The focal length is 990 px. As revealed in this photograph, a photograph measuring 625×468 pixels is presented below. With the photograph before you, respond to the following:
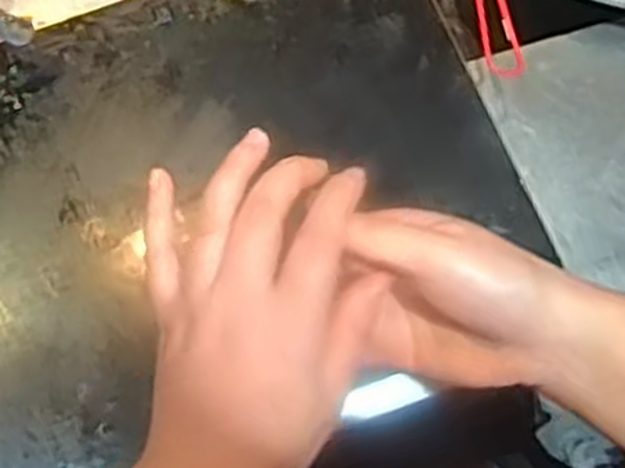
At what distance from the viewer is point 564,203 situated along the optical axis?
692 mm

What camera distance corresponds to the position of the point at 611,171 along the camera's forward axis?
707 mm

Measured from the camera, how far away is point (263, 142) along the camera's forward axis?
41.9 centimetres

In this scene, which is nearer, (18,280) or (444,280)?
(444,280)

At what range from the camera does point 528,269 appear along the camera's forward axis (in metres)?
0.420

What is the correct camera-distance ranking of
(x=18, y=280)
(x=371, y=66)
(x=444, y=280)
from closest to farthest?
(x=444, y=280) < (x=18, y=280) < (x=371, y=66)

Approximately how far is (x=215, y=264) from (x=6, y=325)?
0.251 meters

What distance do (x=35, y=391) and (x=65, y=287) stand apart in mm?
66

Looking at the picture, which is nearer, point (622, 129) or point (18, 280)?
point (18, 280)

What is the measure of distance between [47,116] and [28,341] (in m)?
0.146

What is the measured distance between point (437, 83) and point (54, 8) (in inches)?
10.70

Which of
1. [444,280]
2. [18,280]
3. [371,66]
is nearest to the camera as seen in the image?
[444,280]

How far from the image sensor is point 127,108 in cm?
64.2

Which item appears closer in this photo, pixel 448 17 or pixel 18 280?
pixel 18 280

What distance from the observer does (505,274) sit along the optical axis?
41.6cm

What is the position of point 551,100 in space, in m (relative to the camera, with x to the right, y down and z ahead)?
(0.166, -0.094, 0.708)

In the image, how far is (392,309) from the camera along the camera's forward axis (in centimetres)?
45.5

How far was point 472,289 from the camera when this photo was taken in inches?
16.29

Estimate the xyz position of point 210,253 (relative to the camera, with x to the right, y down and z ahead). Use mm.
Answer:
(-42, 8, 404)

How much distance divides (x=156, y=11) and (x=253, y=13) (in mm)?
66

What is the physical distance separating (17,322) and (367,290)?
28.0cm

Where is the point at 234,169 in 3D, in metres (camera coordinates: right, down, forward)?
(-0.033, -0.027, 0.414)

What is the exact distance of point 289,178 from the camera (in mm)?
414
